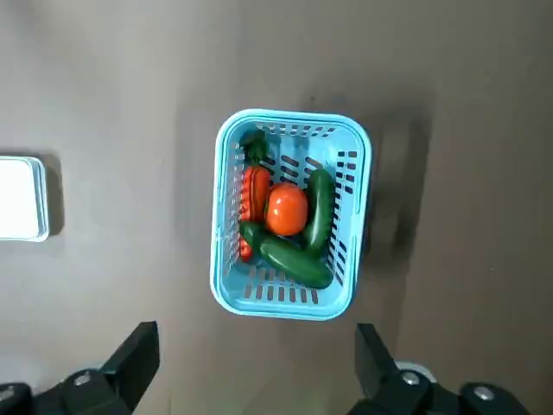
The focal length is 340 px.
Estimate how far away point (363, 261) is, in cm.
60.2
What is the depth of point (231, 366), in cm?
64.1
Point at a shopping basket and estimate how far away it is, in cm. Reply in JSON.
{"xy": [226, 300], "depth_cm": 46.4}
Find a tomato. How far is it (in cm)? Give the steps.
Position in the image: (287, 209)
Edge pixels: (283, 235), (292, 184)
Apparent size = √((292 - 283)² + (235 - 184)²) = 52 px
True size ≈ 8.1 cm
Depth = focal length · true size / apparent size = 340 · 8.1 / 52 = 53.0 cm
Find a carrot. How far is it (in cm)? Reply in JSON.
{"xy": [252, 198], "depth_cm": 54.8}
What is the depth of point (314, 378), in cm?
64.2
